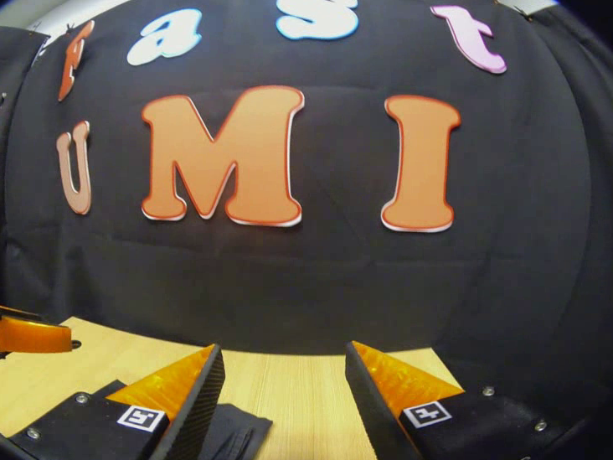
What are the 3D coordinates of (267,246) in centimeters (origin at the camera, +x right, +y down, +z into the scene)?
(-7.6, 3.8, 52.6)

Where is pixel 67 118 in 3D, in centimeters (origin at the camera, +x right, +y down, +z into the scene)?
(-64.4, -36.0, 45.4)

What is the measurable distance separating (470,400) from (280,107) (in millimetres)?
510

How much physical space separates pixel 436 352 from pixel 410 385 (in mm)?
713

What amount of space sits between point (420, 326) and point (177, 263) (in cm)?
61.4

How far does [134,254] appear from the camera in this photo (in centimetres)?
54.3

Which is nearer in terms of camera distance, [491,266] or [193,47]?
[193,47]

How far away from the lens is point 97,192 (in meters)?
0.506

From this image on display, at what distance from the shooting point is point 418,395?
0.085 m

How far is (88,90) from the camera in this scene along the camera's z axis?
1.405 feet

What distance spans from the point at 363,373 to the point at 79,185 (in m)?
0.760

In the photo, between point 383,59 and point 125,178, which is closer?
point 383,59

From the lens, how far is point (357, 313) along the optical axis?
578 millimetres

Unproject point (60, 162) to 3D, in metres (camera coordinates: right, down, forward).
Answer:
(-0.681, -0.225, 0.494)

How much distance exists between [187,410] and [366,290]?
0.521 metres

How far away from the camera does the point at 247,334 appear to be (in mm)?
597

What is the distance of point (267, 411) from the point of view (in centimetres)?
40.5

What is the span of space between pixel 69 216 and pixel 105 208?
16.7 centimetres

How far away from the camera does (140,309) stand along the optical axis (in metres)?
0.588

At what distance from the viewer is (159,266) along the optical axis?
0.547 m
